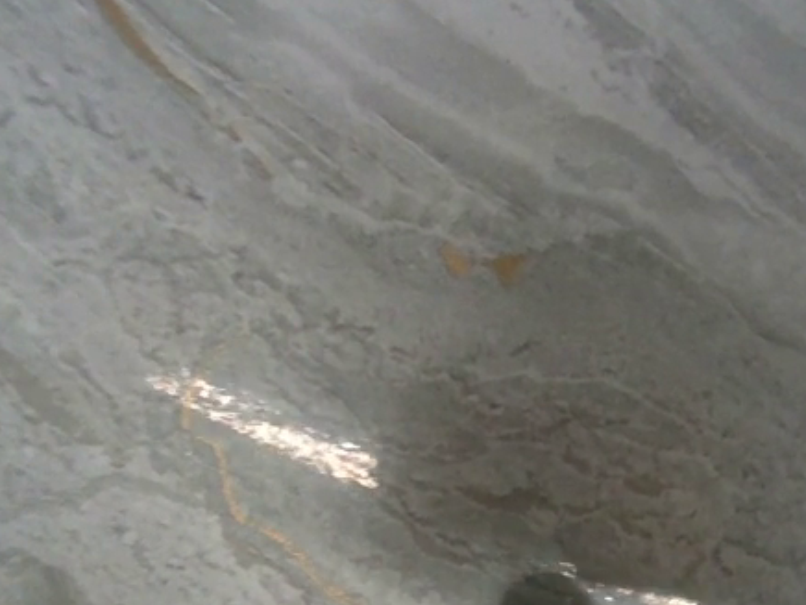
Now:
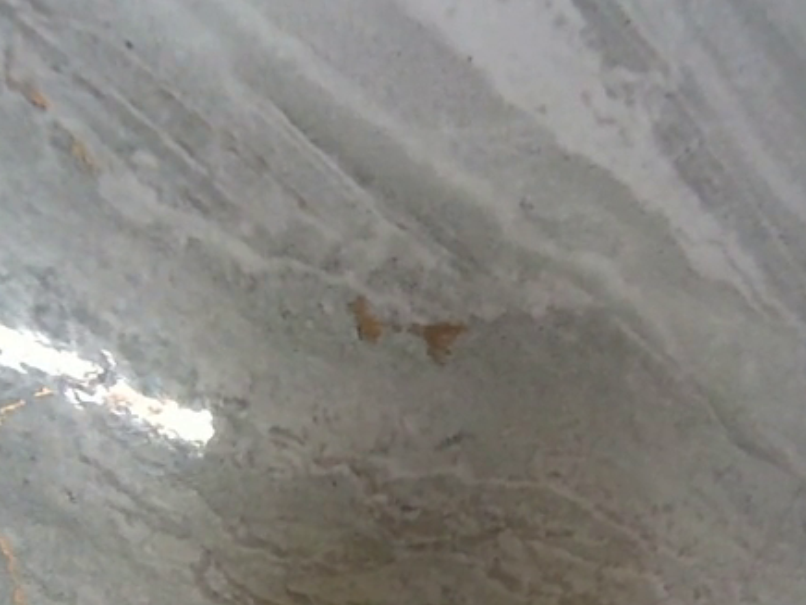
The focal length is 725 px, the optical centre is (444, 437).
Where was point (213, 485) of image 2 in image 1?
[353, 395]
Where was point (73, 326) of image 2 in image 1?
[258, 285]
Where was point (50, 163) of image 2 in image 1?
[243, 175]
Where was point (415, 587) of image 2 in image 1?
[505, 472]
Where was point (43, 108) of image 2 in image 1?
[238, 140]
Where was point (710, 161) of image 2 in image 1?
[698, 106]
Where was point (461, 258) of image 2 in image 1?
[515, 205]
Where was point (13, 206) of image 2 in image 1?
[221, 206]
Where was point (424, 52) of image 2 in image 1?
[475, 63]
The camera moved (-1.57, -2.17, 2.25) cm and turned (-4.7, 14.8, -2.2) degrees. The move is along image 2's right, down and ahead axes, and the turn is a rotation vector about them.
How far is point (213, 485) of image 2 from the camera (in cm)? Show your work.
Same point in image 1: (353, 395)
Lens distortion: small
Corrected for the turn = (353, 395) rotated by (4.7, -14.8, 2.2) degrees = (153, 322)
Shift in y = 322 - 485 = -163 px
Pixels from centre = 322 - 437 = -115 px
Depth = (focal length * move down - pixels from centre * move ahead) / shift = (725 * (-2.17) - (-115) * 2.25) / (-163) = (-1573.25 - (-258.75)) / (-163) = -1314.5 / (-163) = 8.1 cm
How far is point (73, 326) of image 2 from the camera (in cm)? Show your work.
Same point in image 1: (258, 285)
Lens distortion: small
Corrected for the turn = (258, 285) rotated by (4.7, -14.8, 2.2) degrees = (40, 189)
Shift in y = 189 - 326 = -137 px
Pixels from centre = 189 - 437 = -248 px
Depth = (focal length * move down - pixels from centre * move ahead) / shift = (725 * (-2.17) - (-248) * 2.25) / (-137) = (-1573.25 - (-558)) / (-137) = -1015.25 / (-137) = 7.4 cm
